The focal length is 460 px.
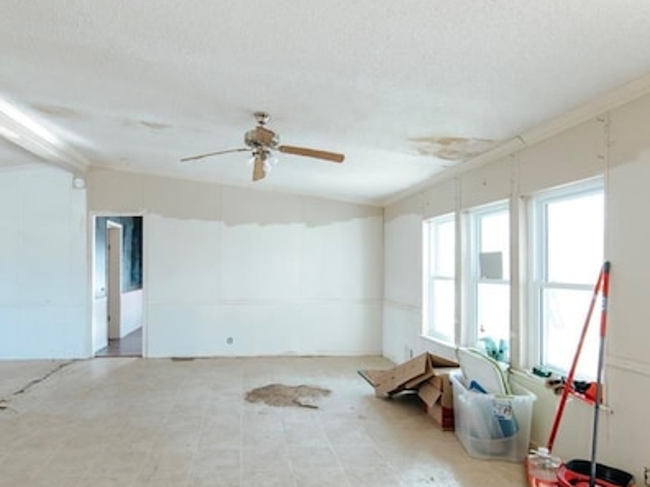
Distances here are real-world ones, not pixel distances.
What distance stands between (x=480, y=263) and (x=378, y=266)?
274cm

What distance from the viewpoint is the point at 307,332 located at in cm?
699

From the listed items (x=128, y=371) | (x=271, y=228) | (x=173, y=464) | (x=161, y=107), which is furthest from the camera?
(x=271, y=228)

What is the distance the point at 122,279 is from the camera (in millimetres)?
8190

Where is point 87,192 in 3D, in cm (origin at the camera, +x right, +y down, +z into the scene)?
(-348, -74, 648)

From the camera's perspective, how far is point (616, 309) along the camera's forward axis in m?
2.84

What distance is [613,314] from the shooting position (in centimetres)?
286

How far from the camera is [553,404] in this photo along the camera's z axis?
10.9 feet

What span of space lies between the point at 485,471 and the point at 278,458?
54.8 inches

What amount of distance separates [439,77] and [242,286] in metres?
4.75

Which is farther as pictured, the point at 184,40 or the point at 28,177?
the point at 28,177

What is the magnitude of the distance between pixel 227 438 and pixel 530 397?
7.39ft

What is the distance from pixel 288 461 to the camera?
3.14 metres

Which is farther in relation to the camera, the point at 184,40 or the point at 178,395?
the point at 178,395

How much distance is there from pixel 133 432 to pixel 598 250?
3.65m

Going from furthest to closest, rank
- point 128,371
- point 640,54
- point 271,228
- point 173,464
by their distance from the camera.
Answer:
1. point 271,228
2. point 128,371
3. point 173,464
4. point 640,54

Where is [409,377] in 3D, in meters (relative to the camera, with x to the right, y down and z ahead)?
(0.79, 1.29, 4.48)

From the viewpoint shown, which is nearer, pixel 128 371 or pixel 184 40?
pixel 184 40

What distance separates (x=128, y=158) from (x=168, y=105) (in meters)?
2.56

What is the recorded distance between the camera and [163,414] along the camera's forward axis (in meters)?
4.06

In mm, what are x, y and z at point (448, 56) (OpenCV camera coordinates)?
(617, -950, 2506)

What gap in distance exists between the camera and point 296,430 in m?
3.75

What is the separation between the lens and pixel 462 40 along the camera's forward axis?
2.33m
